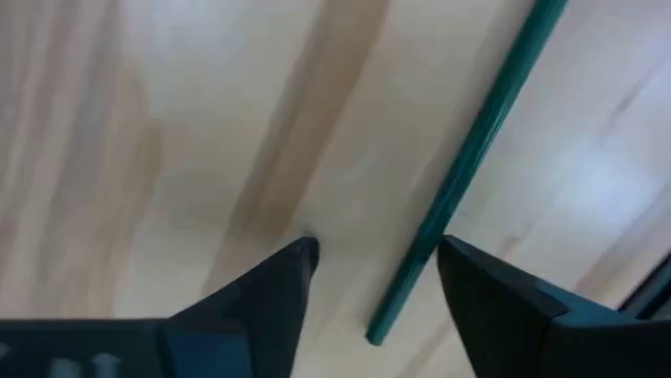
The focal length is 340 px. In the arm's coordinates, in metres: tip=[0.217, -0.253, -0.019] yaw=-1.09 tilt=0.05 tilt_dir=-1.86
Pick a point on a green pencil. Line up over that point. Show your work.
Green pencil: pixel (473, 137)
Going straight down, the gripper lands at: (370, 252)
Offset right in the image ≈ 0.026 m
Offset up in the image ≈ 0.038 m
Image right, in the arm's axes = (cos(yaw), sin(yaw)) = (cos(-1.09), sin(-1.09)) = (0.462, -0.887)
Image up, in the arm's axes = (-sin(yaw), cos(yaw)) = (0.887, 0.462)
Move = offset right × image right + offset up × image up = 0.026 × (0.462, -0.887) + 0.038 × (0.887, 0.462) = (0.046, -0.006) m
New position = tip + move = (0.217, -0.253) + (0.046, -0.006) = (0.263, -0.259) m
Length of the move = √(0.046² + (-0.006)²) = 0.046 m
Lined up to begin with (within 0.02 m)? 0.046 ≥ 0.02, so no
